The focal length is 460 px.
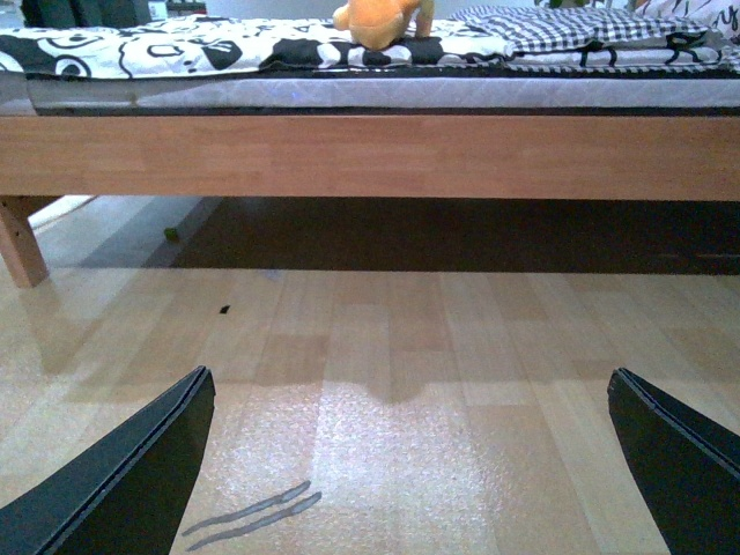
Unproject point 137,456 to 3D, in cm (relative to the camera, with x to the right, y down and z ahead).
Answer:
(-3.8, 2.8, 7.4)

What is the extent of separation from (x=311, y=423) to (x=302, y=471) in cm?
9.9

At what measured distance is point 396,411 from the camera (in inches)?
32.09

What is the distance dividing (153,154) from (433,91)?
56.9cm

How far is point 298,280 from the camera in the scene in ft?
3.866

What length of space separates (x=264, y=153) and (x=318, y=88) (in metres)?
0.165

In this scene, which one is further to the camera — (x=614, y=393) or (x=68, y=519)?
(x=614, y=393)

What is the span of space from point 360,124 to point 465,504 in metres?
0.685

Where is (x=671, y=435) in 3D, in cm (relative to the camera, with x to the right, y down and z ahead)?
(5.5, 2.8, 8.3)

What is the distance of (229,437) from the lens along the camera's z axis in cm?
76.0

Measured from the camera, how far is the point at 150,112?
0.919 m

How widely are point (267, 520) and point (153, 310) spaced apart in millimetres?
634

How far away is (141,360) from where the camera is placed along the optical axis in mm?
926

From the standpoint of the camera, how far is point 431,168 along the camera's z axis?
2.966 feet

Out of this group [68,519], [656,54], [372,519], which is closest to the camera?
[68,519]

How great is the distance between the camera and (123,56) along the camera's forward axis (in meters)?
0.905

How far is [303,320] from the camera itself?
1040 millimetres

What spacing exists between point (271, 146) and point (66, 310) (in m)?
0.642

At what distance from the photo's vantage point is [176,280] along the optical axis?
117.9 cm

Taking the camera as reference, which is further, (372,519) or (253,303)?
(253,303)

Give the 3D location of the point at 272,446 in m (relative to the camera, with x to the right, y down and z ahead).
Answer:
(-0.159, 0.266, 0.744)

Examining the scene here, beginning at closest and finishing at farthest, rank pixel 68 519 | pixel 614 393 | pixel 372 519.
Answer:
pixel 68 519, pixel 614 393, pixel 372 519

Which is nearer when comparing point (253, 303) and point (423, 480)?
point (423, 480)
